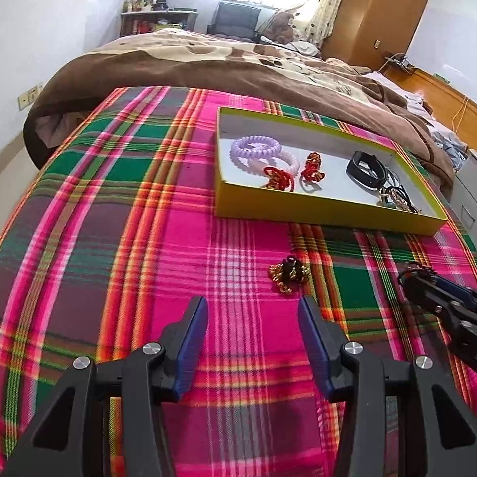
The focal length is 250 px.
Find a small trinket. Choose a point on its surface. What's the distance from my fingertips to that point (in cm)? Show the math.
Where the fingertips would meet: pixel (254, 301), depth ≈ 13.1 cm
Small trinket: pixel (289, 270), depth ≈ 16.2 cm
Forward = object depth − fingertip depth = 16.2 − 13.1 = 3.1 cm
Right of the fingertips ≈ 2.4 cm
Down from the fingertips ≈ -1.2 cm
Straight-line distance = √(forward² + right² + down²) = √(3.1² + 2.4² + (-1.2)²) = 4.1 cm
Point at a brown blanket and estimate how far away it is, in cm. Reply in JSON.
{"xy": [169, 56], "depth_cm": 62.3}
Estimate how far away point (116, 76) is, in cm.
50.3
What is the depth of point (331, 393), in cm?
6.5
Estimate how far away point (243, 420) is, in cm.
10.4
